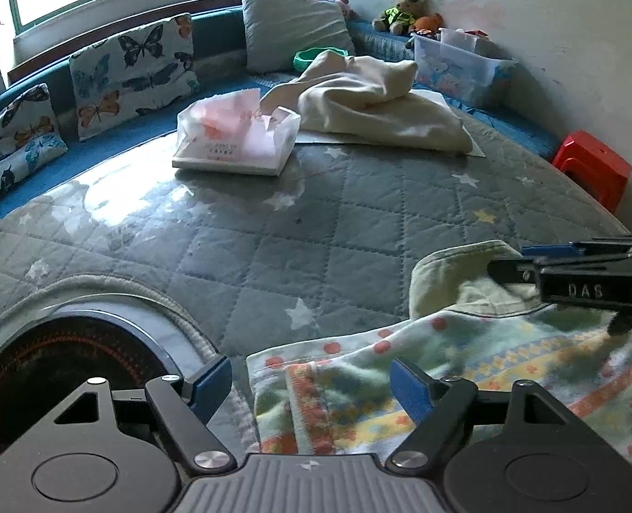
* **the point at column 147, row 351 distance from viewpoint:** 0.20 meters
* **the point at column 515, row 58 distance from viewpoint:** 1.15 meters
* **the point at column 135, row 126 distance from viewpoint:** 1.20 meters
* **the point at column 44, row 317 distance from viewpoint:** 0.21 meters
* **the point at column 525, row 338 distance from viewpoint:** 0.17 meters
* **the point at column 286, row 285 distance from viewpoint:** 0.23 meters
